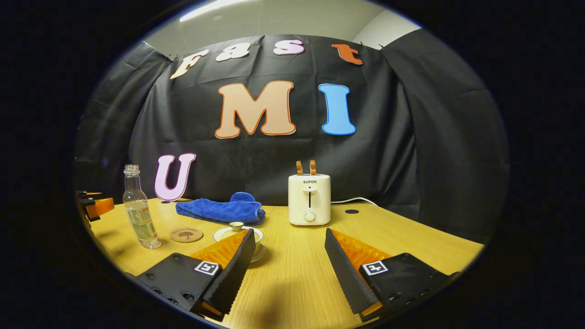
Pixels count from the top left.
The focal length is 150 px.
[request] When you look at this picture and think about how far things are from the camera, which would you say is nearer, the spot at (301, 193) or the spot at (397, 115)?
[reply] spot at (301, 193)
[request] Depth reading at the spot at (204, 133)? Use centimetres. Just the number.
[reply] 62.0
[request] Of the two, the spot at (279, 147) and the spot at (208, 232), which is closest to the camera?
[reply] spot at (208, 232)
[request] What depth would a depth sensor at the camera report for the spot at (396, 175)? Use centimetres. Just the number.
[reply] 63.0
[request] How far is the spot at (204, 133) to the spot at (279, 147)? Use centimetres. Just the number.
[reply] 39.2
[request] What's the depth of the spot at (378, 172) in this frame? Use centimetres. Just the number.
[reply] 64.3
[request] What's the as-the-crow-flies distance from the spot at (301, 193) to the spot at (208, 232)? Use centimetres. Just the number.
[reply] 29.8
